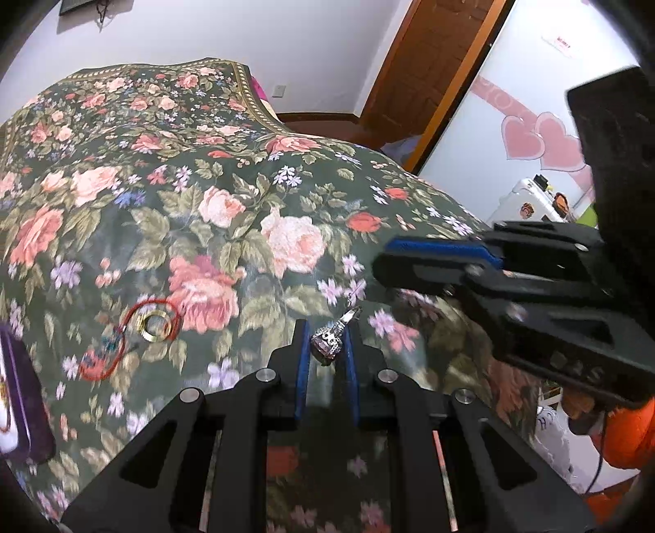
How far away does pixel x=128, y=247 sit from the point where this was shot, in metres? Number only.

0.128

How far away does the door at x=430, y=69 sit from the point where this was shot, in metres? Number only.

1.256

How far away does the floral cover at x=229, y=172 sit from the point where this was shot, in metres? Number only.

0.193

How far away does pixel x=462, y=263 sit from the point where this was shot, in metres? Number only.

0.092

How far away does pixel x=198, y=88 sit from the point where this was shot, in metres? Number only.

0.457

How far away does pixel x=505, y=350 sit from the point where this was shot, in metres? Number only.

0.060

